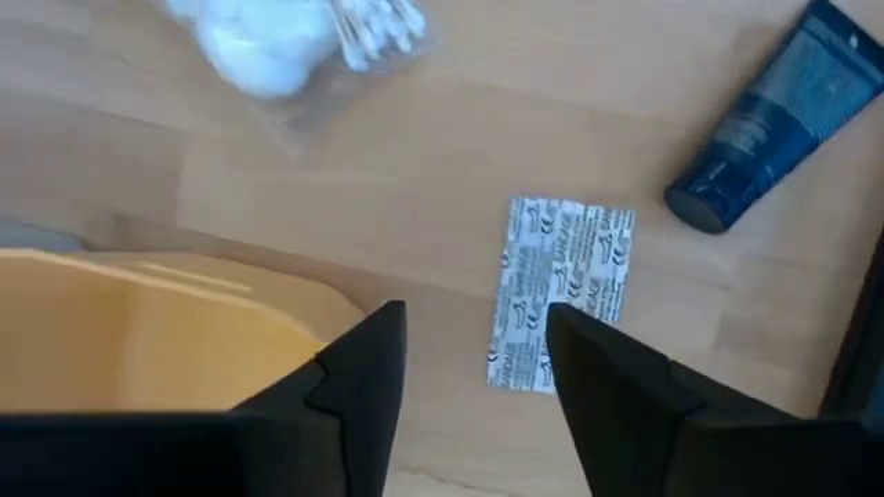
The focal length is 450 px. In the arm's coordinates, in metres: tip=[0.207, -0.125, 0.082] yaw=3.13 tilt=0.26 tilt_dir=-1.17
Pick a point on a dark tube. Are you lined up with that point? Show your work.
Dark tube: at (781, 118)
Spot straight below the gripper: (485, 262)
Error right in the picture ~ 0.111 m
Error up in the picture ~ 0.060 m
Picture right, in the arm's axes = (cos(yaw), sin(yaw)) = (cos(3.13), sin(3.13)) = (-1.000, 0.012)
Picture up, in the arm's axes = (-sin(yaw), cos(yaw)) = (-0.012, -1.000)
Move = error right * picture right + error up * picture up = 0.111 * (-1.000, 0.012) + 0.060 * (-0.012, -1.000) = (-0.112, -0.059) m
New position = tip + move = (0.207, -0.125) + (-0.112, -0.059) = (0.095, -0.184) m
Distance to move = sqrt((-0.112)**2 + (-0.059)**2) = 0.127 m
Lined up (within 0.02 m)? 0.127 >= 0.02, so no
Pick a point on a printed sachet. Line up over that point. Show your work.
Printed sachet: at (561, 289)
Spot straight below the gripper: (485, 262)
Error right in the picture ~ 0.035 m
Error up in the picture ~ -0.012 m
Picture right, in the arm's axes = (cos(yaw), sin(yaw)) = (cos(3.13), sin(3.13)) = (-1.000, 0.012)
Picture up, in the arm's axes = (-sin(yaw), cos(yaw)) = (-0.012, -1.000)
Move = error right * picture right + error up * picture up = 0.035 * (-1.000, 0.012) + (-0.012) * (-0.012, -1.000) = (-0.035, 0.012) m
New position = tip + move = (0.207, -0.125) + (-0.035, 0.012) = (0.172, -0.113) m
Distance to move = sqrt((-0.035)**2 + 0.012**2) = 0.037 m
Lined up before moving (within 0.02 m)? 0.037 >= 0.02, so no
